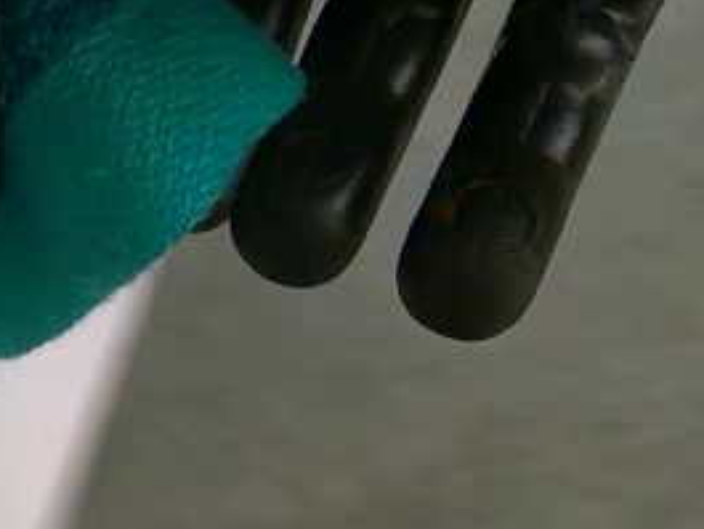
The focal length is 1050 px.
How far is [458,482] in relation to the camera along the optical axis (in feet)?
3.252

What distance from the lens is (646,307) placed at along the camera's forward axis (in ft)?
2.721

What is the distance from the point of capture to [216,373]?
0.939 metres

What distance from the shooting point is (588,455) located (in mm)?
943

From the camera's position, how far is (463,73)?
0.724 meters

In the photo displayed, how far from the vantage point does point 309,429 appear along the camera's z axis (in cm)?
97.2

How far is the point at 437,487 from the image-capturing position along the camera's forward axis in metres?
1.002

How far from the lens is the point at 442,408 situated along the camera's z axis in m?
0.928

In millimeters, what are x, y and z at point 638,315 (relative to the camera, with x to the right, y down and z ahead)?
(209, 39, 835)

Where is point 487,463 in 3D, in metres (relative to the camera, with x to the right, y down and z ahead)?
(0.117, 0.179, 0.969)

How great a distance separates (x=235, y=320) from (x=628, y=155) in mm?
336

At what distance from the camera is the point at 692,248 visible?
79.1 cm

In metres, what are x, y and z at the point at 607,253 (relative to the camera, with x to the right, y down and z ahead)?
(0.178, -0.007, 0.802)
